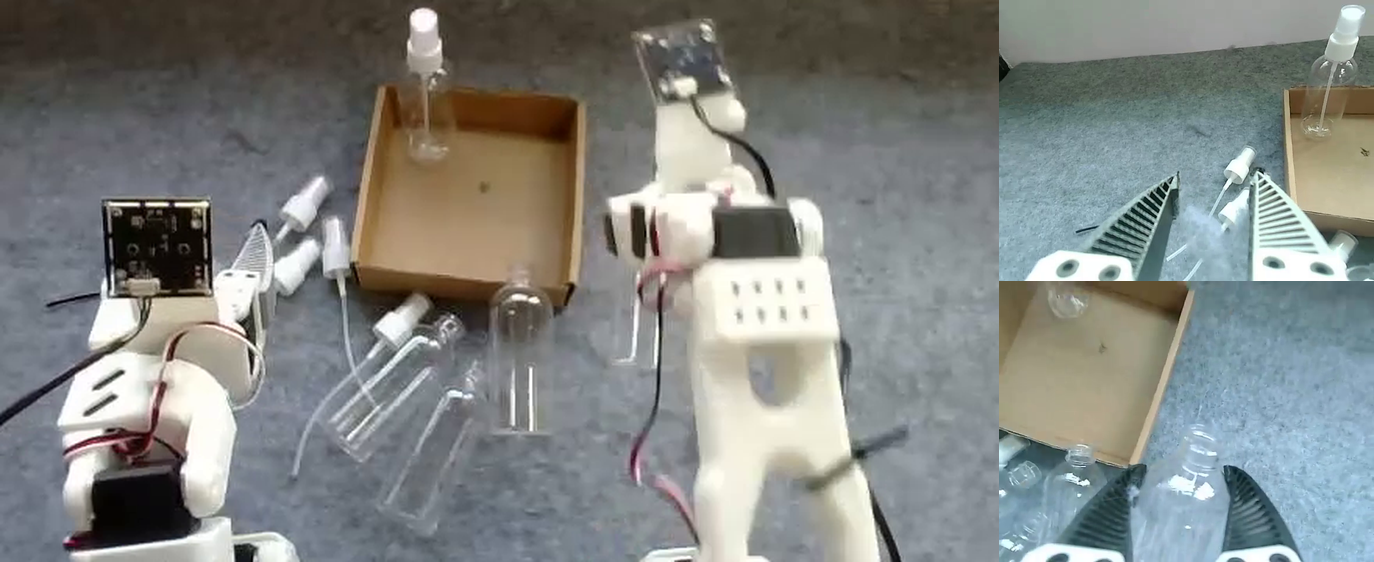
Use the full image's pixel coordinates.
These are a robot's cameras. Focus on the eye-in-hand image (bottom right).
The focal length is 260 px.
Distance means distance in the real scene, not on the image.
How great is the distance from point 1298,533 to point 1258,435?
94mm

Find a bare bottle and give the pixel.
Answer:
(1187, 509)

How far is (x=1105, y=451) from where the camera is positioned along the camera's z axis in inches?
9.18

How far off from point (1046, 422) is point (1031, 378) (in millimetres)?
43

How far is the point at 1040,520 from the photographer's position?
219 mm

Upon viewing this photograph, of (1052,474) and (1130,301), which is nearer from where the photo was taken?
(1052,474)

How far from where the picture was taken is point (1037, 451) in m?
0.231

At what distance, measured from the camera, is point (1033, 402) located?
23.5cm

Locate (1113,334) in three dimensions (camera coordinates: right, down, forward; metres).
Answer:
(-0.074, -0.082, 0.249)

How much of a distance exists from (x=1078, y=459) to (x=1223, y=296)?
20.3 cm

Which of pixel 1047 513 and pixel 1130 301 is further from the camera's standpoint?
pixel 1130 301

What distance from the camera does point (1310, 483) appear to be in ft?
0.801

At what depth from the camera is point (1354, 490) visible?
0.808 ft

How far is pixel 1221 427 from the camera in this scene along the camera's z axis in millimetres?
246

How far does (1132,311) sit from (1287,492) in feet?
0.730

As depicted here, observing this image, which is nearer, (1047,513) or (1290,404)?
(1047,513)

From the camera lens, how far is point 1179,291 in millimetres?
225

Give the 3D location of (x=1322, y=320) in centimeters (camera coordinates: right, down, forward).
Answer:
(13.1, -10.3, 26.8)
